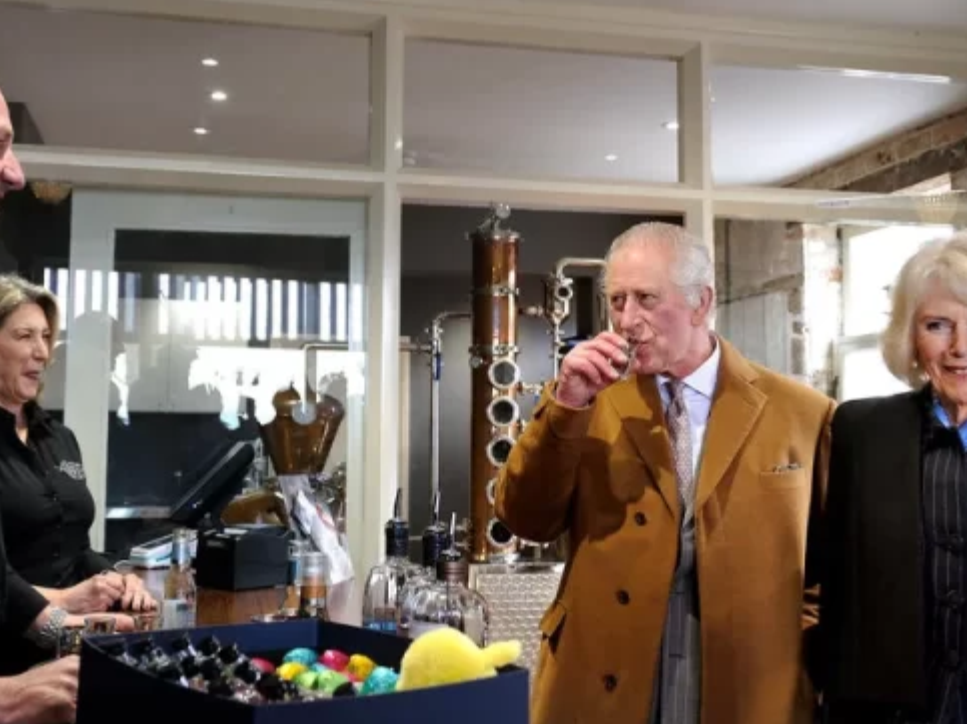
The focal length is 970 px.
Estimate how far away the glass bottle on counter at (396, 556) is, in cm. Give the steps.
Edge pixels: (401, 491), (375, 629)
True size ~ 25.2 cm
Apparent size = sqrt((401 - 375)**2 + (629 - 491)**2) = 140 px
Depth = focal length * true size / apparent size = 970 * 25.2 / 140 = 174.6 cm
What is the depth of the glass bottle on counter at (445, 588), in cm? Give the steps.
Edge pixels: (454, 530), (455, 629)
True size ~ 15.2 cm
Apparent size = sqrt((455 - 454)**2 + (629 - 530)**2) = 99 px
Depth = focal length * true size / apparent size = 970 * 15.2 / 99 = 148.9 cm
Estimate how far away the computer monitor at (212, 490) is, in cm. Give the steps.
Edge pixels: (252, 444), (179, 526)
True size ~ 37.2 cm
Apparent size = sqrt((252 - 179)**2 + (526 - 444)**2) = 110 px
Depth = focal length * true size / apparent size = 970 * 37.2 / 110 = 328.0 cm
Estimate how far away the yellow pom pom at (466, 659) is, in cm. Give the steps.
Edge pixels: (400, 663), (522, 646)
True size ~ 10.3 cm
Apparent size = sqrt((522 - 400)**2 + (663 - 646)**2) = 123 px
Depth = focal length * true size / apparent size = 970 * 10.3 / 123 = 81.2 cm
